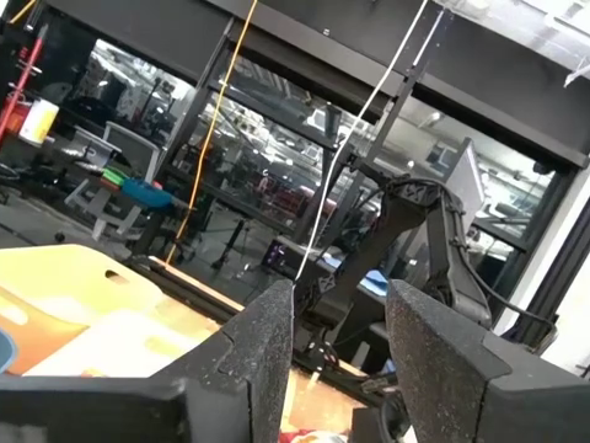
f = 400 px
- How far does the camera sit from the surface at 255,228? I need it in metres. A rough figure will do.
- 3.50 m
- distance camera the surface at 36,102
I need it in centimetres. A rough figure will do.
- 199 cm
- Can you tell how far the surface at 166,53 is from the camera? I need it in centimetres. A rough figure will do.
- 324 cm
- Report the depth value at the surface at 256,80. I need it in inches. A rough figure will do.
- 134 in
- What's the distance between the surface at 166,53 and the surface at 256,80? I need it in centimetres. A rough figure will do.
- 75 cm
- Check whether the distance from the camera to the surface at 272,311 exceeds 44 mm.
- yes
